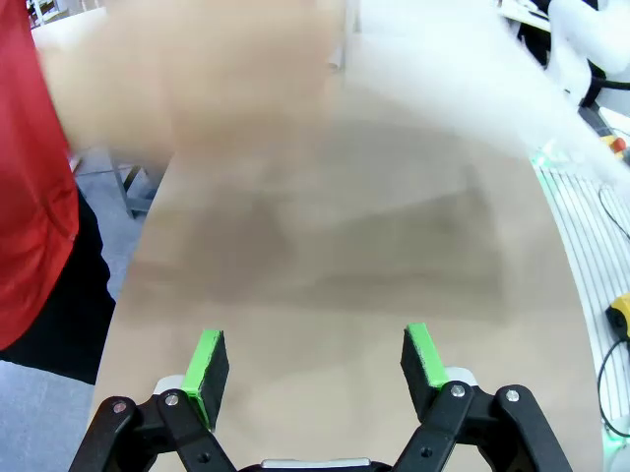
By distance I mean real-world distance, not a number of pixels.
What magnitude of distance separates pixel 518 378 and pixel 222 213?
415mm

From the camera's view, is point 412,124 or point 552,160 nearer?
point 412,124

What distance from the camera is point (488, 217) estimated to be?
1.524ft

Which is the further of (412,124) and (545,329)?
(412,124)

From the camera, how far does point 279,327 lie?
0.371 m

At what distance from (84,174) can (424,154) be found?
1935mm

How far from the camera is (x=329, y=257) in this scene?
1.386 ft

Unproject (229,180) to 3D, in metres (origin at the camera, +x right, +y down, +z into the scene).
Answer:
(-0.119, -0.088, 0.490)

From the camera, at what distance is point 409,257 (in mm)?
426

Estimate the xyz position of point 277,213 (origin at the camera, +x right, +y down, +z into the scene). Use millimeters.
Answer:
(-47, -37, 457)

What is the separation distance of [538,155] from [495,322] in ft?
1.912

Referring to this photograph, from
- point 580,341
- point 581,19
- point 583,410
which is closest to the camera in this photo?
point 583,410

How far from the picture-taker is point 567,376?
0.333m

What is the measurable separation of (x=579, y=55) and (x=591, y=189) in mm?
344

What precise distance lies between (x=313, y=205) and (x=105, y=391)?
0.342 meters

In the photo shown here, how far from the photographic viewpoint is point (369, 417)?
31.9 centimetres

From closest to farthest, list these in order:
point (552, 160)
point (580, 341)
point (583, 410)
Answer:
point (583, 410), point (580, 341), point (552, 160)

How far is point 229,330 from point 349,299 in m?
0.136

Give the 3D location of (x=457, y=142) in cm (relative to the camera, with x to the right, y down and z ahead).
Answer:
(24.1, -16.9, 55.3)

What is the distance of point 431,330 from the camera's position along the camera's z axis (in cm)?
37.2

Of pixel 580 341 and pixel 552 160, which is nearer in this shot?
pixel 580 341

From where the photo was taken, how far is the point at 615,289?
1.826 feet

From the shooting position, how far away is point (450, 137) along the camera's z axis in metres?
0.561
